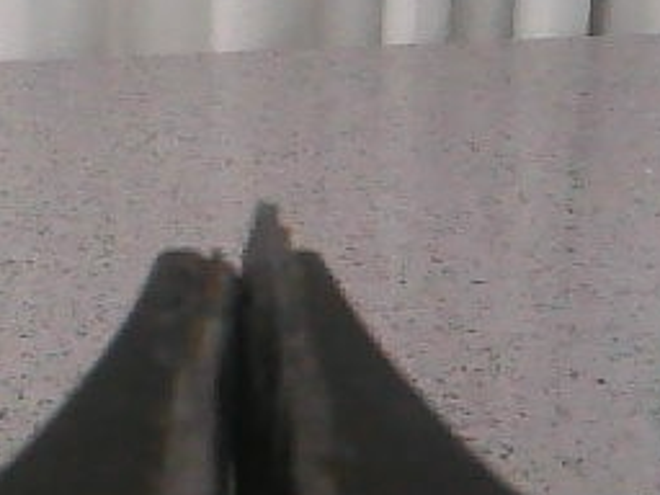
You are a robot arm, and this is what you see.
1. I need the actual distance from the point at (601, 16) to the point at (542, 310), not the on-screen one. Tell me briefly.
They're about 15.6 in apart.
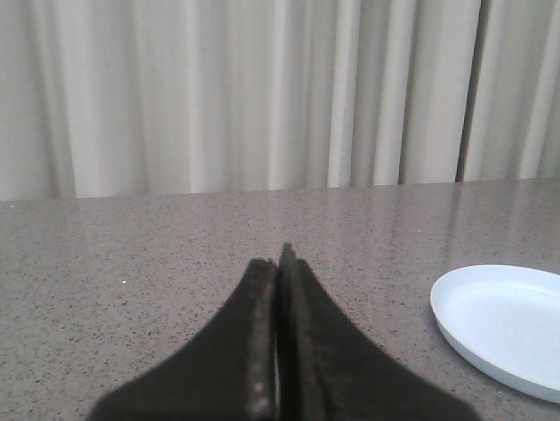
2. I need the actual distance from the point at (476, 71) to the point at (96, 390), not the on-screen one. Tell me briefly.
They're about 29.7 in apart.
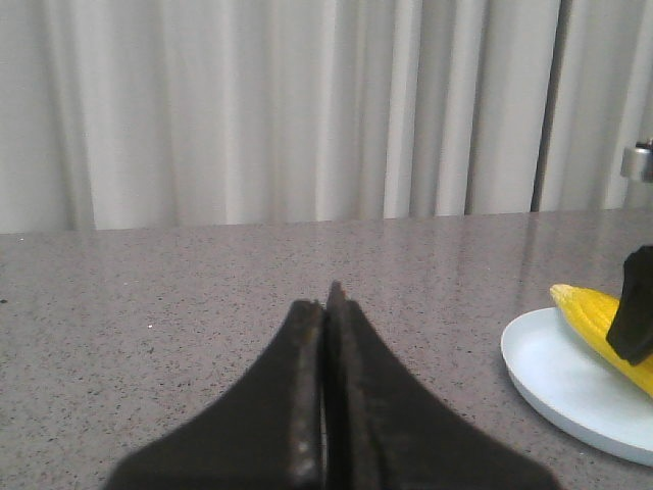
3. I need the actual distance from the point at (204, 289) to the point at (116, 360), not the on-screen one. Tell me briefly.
They're about 5.5 in apart.
